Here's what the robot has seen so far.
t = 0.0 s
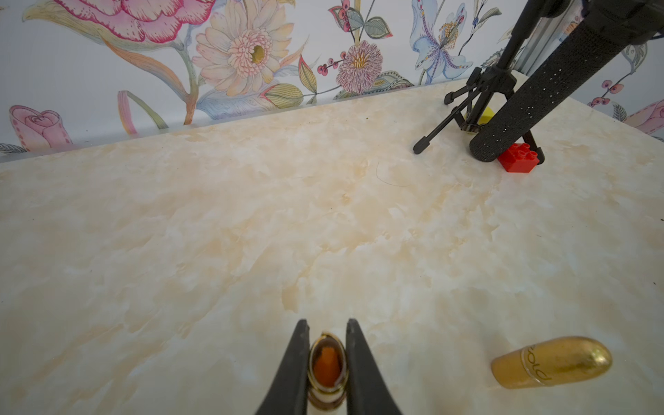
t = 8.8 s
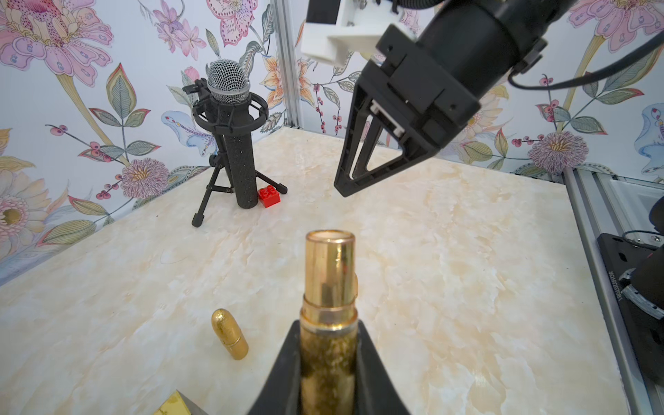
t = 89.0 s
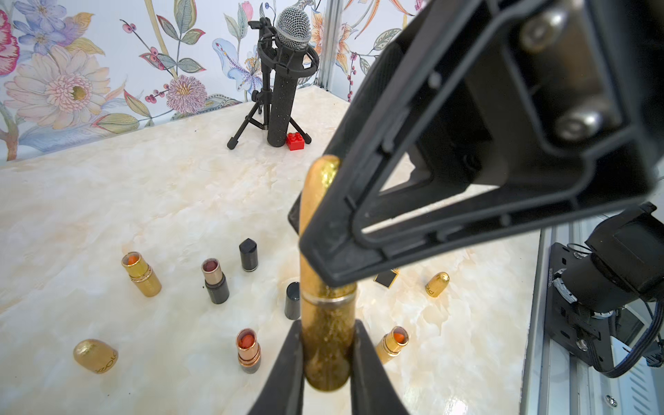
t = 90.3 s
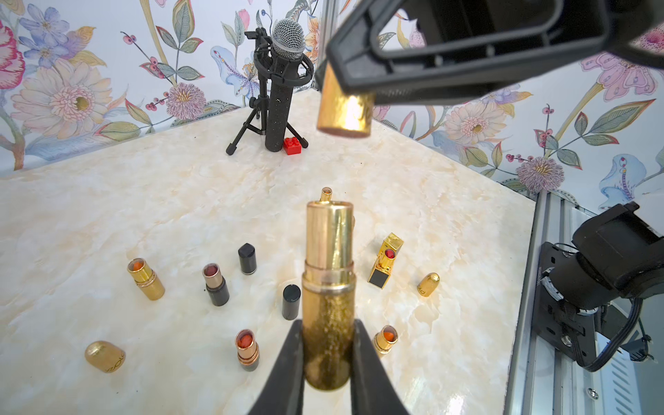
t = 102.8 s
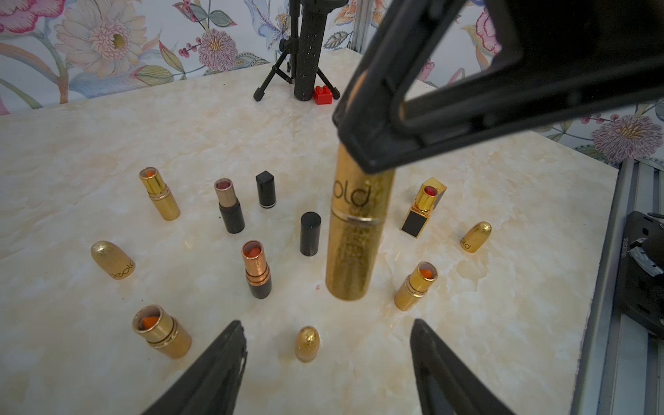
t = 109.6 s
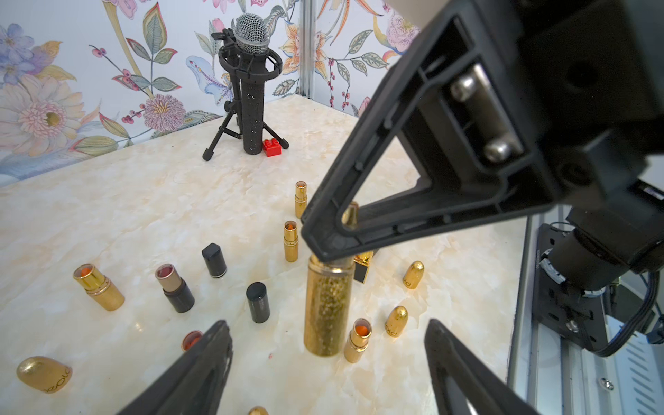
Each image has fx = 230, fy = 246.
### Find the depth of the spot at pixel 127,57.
45.7 centimeters

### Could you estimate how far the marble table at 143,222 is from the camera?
34.6 centimeters

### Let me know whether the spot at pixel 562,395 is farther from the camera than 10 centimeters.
Yes

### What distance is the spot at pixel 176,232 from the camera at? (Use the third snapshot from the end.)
34.3 centimeters

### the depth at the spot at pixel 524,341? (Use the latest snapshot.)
27.0 centimeters

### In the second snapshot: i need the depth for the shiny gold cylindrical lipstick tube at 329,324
7.2 centimeters

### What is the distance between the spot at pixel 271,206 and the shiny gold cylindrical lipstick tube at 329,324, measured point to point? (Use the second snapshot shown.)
39.0 centimeters

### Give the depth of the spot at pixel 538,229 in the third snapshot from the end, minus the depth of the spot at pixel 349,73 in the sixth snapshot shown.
-26.9 centimeters

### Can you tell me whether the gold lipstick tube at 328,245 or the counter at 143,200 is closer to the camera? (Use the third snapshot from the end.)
The gold lipstick tube

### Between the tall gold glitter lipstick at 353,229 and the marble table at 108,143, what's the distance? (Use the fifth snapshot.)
42.6 centimeters

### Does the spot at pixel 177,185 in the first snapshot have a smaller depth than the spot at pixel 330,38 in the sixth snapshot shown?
Yes

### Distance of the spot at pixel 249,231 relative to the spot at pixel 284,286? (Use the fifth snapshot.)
7.6 centimeters

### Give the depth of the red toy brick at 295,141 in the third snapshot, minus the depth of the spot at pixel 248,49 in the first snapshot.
17.4 centimeters

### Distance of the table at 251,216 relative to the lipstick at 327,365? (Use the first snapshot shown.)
18.0 centimeters

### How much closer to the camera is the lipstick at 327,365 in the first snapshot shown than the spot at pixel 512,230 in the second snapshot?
29.0 centimeters

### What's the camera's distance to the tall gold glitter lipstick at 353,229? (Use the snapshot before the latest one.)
7.9 centimeters

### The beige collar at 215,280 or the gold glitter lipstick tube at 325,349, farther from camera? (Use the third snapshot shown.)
The beige collar

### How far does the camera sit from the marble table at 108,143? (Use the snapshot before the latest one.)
33.6 centimeters

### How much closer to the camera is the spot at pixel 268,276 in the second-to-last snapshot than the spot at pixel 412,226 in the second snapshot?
18.5 centimeters

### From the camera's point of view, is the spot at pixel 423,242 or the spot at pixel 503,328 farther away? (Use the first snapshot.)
The spot at pixel 423,242

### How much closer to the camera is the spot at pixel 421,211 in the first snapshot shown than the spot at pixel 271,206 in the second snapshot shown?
18.7 centimeters

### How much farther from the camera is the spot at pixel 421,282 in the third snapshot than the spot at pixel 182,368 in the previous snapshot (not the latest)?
15.5 centimeters

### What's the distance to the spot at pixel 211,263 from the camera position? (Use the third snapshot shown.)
23.6 centimeters

